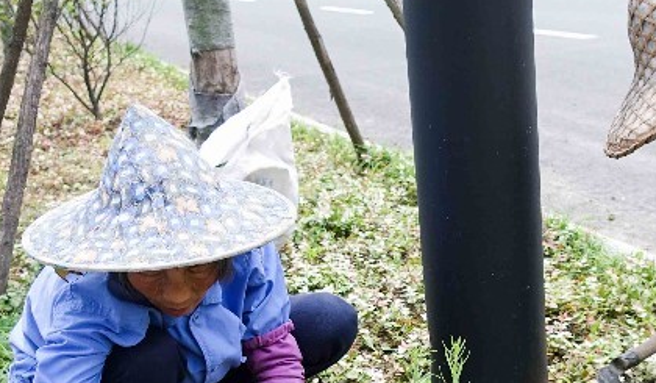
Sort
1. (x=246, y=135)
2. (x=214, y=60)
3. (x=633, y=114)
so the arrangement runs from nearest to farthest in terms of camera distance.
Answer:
1. (x=633, y=114)
2. (x=246, y=135)
3. (x=214, y=60)

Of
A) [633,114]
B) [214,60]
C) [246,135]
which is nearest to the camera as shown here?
[633,114]

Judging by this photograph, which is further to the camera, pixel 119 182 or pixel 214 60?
pixel 214 60

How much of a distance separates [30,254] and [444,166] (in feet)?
2.89

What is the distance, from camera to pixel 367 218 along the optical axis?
4.89 metres

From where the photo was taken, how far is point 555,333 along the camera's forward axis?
11.3 feet

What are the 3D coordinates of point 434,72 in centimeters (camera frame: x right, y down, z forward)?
(23, -26, 251)

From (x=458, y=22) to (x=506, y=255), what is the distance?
53 cm

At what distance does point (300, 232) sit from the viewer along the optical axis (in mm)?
4771

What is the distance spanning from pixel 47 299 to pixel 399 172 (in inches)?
128

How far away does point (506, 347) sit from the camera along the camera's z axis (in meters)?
2.61

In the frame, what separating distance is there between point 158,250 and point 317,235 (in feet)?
8.24

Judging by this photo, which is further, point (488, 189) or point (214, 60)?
point (214, 60)

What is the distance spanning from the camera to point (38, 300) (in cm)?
261

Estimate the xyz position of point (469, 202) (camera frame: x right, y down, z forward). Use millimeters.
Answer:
(311, 24, 2533)

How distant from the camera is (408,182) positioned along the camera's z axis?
543 centimetres

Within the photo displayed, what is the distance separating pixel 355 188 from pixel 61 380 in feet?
10.3

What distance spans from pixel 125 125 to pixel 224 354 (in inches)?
23.0

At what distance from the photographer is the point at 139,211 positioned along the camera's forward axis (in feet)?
7.50

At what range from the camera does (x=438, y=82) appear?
2.51 meters

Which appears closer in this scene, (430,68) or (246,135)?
(430,68)

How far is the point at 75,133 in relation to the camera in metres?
7.97

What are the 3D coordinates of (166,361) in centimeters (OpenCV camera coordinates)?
(-35, 37, 255)
